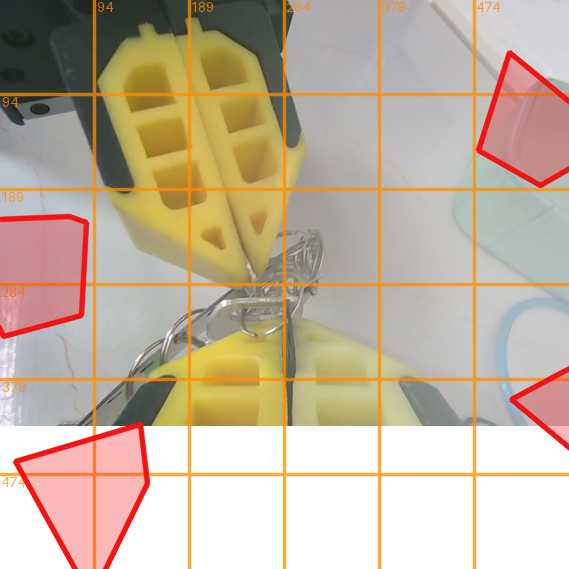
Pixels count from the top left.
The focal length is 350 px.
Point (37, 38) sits 9 centimeters from the camera.
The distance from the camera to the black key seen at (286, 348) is 7 centimeters.
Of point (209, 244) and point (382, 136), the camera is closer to point (209, 244).
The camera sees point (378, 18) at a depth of 59 centimeters.
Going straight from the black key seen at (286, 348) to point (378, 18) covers 66 centimeters.
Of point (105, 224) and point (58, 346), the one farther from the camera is point (105, 224).
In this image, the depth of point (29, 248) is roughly 26 centimeters.
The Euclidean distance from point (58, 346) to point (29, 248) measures 8 centimeters.
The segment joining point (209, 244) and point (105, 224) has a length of 24 centimeters.
